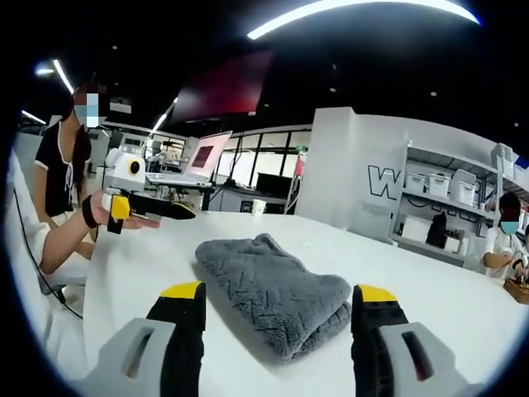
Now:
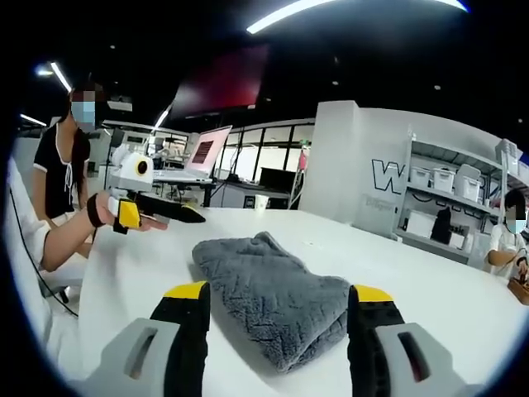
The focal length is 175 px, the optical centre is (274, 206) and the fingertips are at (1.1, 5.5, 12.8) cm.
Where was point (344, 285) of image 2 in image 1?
[342, 282]
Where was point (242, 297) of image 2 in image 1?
[247, 291]
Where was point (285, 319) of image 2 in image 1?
[288, 310]
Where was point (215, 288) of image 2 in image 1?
[220, 283]
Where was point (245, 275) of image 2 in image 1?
[249, 272]
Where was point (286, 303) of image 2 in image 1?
[288, 297]
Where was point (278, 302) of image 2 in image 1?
[280, 295]
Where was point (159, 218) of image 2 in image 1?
[151, 217]
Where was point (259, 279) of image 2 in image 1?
[261, 275]
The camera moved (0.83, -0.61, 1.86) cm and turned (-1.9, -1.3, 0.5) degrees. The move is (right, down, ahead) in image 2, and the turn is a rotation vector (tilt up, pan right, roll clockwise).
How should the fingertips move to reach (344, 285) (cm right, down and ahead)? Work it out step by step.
Match in image 1: (342, 282)
Lens distortion: large, but it has little effect on this depth
With the camera's turn undone = (342, 282) rotated by (1.9, 1.3, -0.5) degrees = (346, 275)
Disparity in y = 275 - 285 = -10 px
Pixels from centre = 275 - 206 = 69 px
Depth = (focal length · move down - pixels from centre · move ahead) / disparity = (175 · (-0.61) - 69 · 1.86) / (-10) = (-106.75 - 128.34) / (-10) = -235.09 / (-10) = 23.5 cm
Right of the camera ≈ 10.8 cm
Down from the camera ≈ 12.1 cm
From the fingertips = (right, down, depth) - fingertips = (10.8, 12.1, 23.5) - (1.1, 5.5, 12.8) = (9.7, 6.6, 10.7) cm
If I closed now, would that point be between the fingertips? no
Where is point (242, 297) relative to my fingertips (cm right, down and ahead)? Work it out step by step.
Match in image 1: (247, 291)
Lens distortion: too large to triangulate
Depth ≈ 16.5 cm
Right of the camera ≈ -3.4 cm
Down from the camera ≈ 9.6 cm
From the fingertips = (right, down, depth) - fingertips = (-3.4, 9.6, 16.5) - (1.1, 5.5, 12.8) = (-4.5, 4.1, 3.7) cm
If I closed now, would that point be between the fingertips? no
